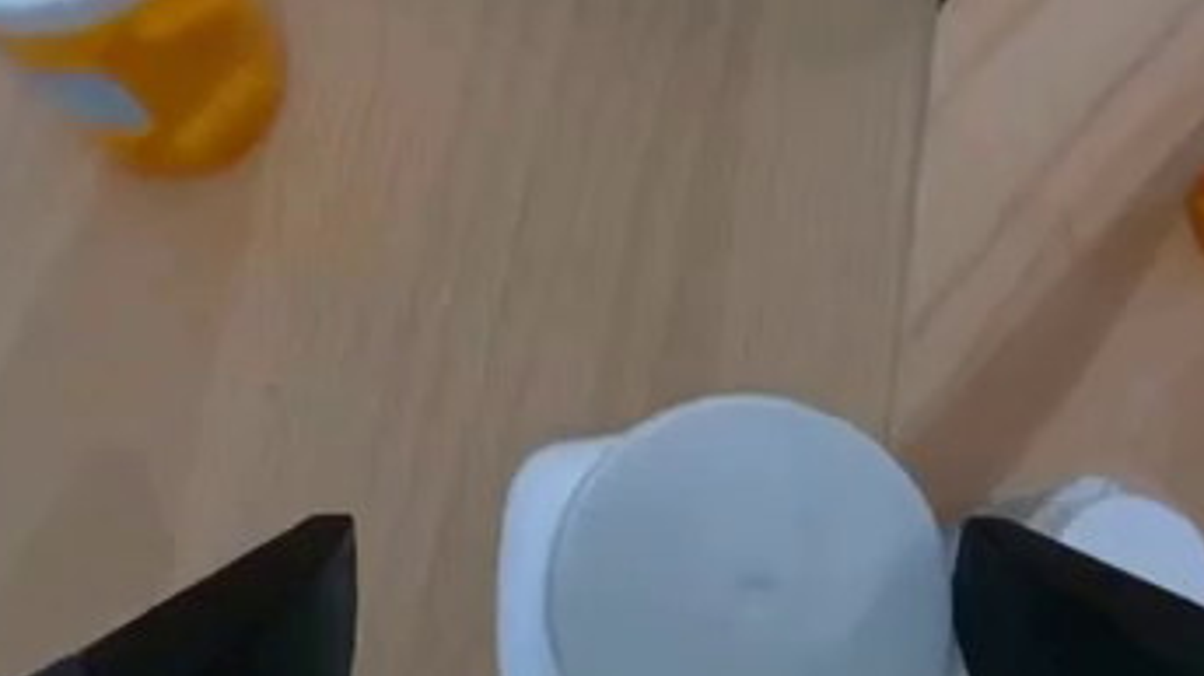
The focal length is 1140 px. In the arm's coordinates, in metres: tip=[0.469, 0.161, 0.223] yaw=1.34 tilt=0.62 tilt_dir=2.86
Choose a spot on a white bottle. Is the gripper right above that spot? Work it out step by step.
White bottle: at (736, 600)
Going straight down, the gripper lands at: (679, 582)
Offset right in the image: about 0.006 m
Offset up in the image: about -0.003 m
Image right, in the arm's axes = (cos(yaw), sin(yaw)) = (cos(1.34), sin(1.34)) = (0.229, 0.973)
Image up, in the arm's axes = (-sin(yaw), cos(yaw)) = (-0.973, 0.229)
Move = offset right * image right + offset up * image up = 0.006 * (0.229, 0.973) + (-0.003) * (-0.973, 0.229) = (0.004, 0.005) m
Target = tip + move = (0.469, 0.161) + (0.004, 0.005) = (0.473, 0.166) m
Length of the move = sqrt(0.004^2 + 0.005^2) = 0.006 m
Lined up (within 0.02 m)? 0.006 < 0.02, so yes
